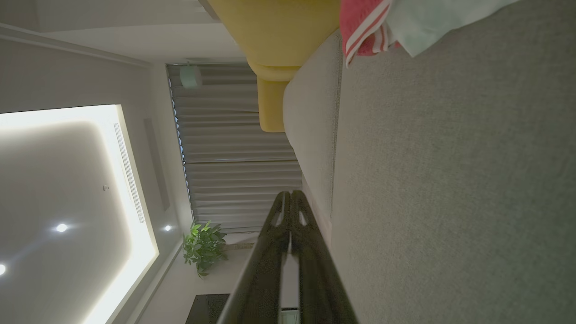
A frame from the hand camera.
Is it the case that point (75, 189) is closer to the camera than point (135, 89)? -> Yes
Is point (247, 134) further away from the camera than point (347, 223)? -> Yes
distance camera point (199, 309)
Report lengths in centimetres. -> 261
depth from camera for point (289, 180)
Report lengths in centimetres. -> 404
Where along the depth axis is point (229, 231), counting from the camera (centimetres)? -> 416
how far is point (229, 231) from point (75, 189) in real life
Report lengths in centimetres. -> 248
